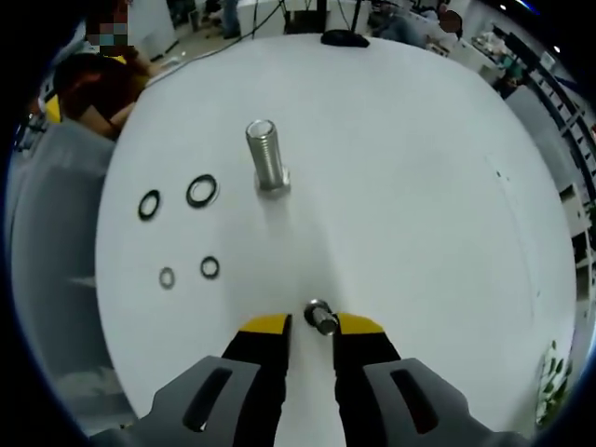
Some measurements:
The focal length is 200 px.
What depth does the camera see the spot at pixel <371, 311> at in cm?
13.6 cm
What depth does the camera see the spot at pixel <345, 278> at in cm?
14.4 cm
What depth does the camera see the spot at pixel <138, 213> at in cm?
15.8 cm
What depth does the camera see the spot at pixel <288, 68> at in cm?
23.7 cm
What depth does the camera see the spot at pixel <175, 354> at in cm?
11.8 cm
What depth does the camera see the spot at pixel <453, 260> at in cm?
14.8 cm
